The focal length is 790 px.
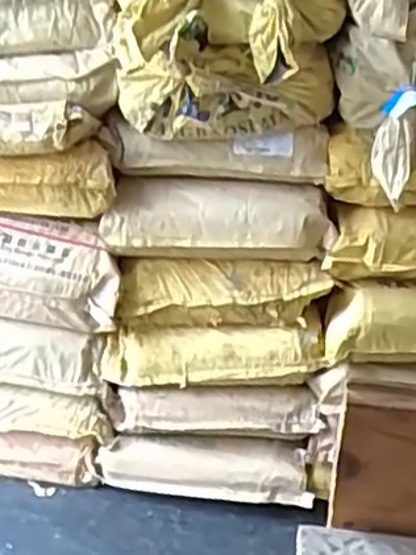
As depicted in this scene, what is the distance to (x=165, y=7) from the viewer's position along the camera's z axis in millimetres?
1167

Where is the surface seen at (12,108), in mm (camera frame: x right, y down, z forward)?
(-313, -271, 1278)

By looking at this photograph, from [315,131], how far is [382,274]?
28.0 cm

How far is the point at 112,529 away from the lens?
58.28 inches

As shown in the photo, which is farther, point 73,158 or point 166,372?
point 166,372

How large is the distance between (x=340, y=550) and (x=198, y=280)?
971 mm

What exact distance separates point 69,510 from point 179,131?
74.4 centimetres

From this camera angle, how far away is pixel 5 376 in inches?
57.82

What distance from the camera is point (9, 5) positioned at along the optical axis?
1.256 meters

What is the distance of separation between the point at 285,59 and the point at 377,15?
149 mm

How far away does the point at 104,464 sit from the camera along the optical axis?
152.9cm

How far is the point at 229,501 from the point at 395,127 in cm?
77.8

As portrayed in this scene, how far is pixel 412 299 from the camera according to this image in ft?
4.543

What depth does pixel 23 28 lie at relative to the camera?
1.288 metres

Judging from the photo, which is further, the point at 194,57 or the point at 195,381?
the point at 195,381

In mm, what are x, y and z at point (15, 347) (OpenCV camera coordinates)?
(-348, 126, 1450)

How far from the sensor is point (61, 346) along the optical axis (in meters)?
1.457

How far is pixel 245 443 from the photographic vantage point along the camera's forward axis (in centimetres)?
149.4

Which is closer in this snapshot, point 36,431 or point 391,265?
point 391,265

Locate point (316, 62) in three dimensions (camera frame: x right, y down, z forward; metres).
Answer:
(0.176, -0.347, 1.258)

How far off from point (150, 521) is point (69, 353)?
357 mm

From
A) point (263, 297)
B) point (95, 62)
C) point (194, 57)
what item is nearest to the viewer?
point (194, 57)

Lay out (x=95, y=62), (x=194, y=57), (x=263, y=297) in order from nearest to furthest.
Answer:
(x=194, y=57), (x=95, y=62), (x=263, y=297)
